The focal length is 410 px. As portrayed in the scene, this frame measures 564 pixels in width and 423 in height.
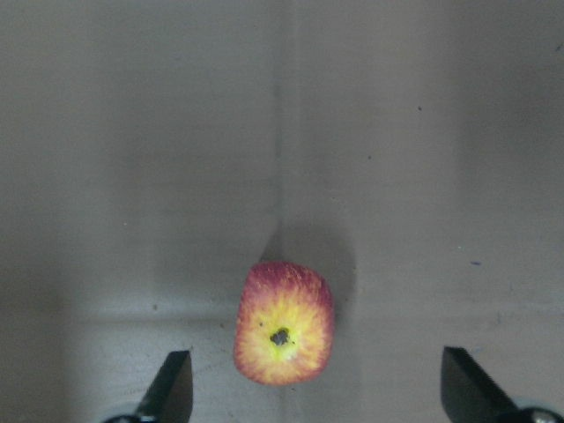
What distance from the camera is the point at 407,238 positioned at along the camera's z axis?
27.6cm

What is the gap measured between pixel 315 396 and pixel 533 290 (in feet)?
0.542

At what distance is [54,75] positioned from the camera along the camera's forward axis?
0.914ft

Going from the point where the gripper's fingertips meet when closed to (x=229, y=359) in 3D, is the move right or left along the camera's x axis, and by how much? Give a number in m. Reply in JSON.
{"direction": "left", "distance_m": 0.050}

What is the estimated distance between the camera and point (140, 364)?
10.98 inches

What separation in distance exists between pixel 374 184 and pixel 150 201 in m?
0.153

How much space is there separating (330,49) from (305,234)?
127mm

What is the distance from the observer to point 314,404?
10.89 inches

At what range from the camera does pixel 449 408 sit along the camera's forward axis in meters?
0.139

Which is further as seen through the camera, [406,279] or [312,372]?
[406,279]

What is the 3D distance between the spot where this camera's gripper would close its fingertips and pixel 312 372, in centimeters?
6.4

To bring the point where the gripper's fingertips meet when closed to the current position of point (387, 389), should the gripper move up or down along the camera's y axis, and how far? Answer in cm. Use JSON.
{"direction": "down", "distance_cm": 6.2}

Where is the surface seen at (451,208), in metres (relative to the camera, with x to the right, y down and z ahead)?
(0.111, 0.000, 0.276)

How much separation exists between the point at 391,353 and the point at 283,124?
0.172 meters

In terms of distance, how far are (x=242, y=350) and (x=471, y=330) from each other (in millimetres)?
160

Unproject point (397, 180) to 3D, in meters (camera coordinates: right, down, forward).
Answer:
(0.074, -0.019, 0.276)

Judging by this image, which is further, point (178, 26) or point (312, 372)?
point (178, 26)

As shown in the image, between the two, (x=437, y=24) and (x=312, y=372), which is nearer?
(x=312, y=372)

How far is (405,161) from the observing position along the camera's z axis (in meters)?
0.277

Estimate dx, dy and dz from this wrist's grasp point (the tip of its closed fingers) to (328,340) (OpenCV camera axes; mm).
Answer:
(11, 11, 60)

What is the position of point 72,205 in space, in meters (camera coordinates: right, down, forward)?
(-0.148, -0.002, 0.280)

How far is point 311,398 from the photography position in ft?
0.908

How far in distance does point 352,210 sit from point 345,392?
0.124 metres

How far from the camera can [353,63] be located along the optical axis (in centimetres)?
27.7

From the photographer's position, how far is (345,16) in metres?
0.277
